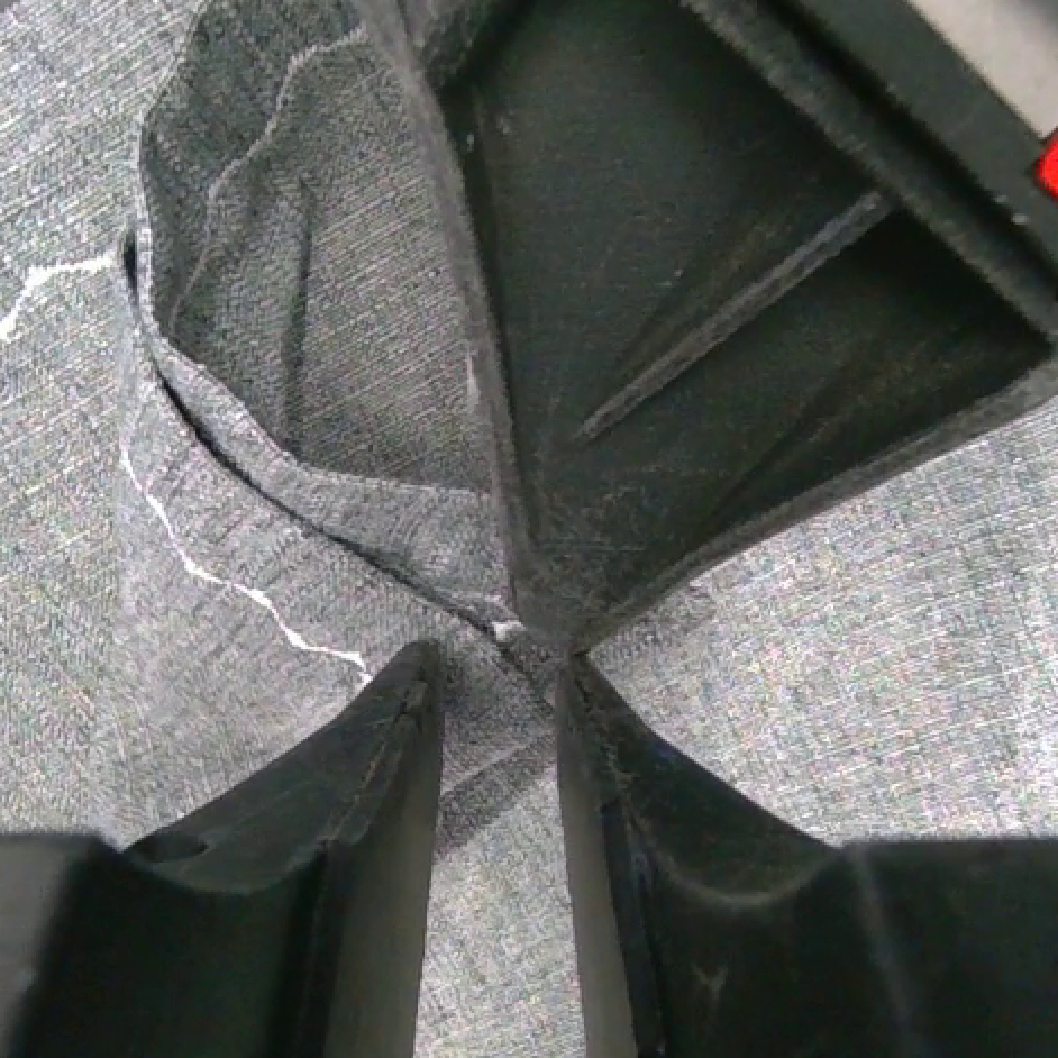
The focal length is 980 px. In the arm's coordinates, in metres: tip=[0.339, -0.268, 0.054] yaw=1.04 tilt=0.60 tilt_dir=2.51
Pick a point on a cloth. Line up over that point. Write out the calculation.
Cloth: pixel (28, 443)
Going straight down, the gripper lands at: (486, 605)
Offset right in the picture ≈ -0.083 m
Offset up in the picture ≈ 0.028 m
Picture right, in the arm's axes = (cos(yaw), sin(yaw)) = (cos(1.04), sin(1.04)) = (0.506, 0.862)
Picture up, in the arm's axes = (-sin(yaw), cos(yaw)) = (-0.862, 0.506)
Move = offset right × picture right + offset up × picture up = -0.083 × (0.506, 0.862) + 0.028 × (-0.862, 0.506) = (-0.066, -0.057) m
Goal = tip + move = (0.339, -0.268) + (-0.066, -0.057) = (0.273, -0.325) m
Length of the move = √((-0.066)² + (-0.057)²) = 0.087 m
Lined up before the move (within 0.02 m)? 0.087 ≥ 0.02, so no
